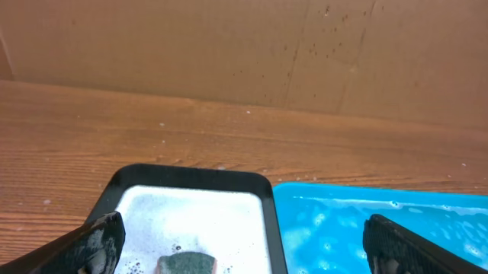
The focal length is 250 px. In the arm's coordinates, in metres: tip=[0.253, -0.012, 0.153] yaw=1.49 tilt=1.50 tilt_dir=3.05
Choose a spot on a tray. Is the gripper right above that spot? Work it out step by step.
Tray: pixel (324, 211)
Spot straight below the gripper: below the image
Error right in the image ≈ 0.131 m
Error up in the image ≈ 0.170 m
Image right, in the arm's axes = (cos(yaw), sin(yaw)) = (cos(1.49), sin(1.49)) = (0.081, 0.997)
Image up, in the arm's axes = (-sin(yaw), cos(yaw)) = (-0.997, 0.081)
Move = error right · image right + error up · image up = 0.131 · (0.081, 0.997) + 0.170 · (-0.997, 0.081) = (-0.159, 0.144) m
Goal = tip + move = (0.253, -0.012) + (-0.159, 0.144) = (0.094, 0.132) m
Length of the move = √((-0.159)² + 0.144²) = 0.215 m
Lined up (within 0.02 m)? 0.215 ≥ 0.02, so no
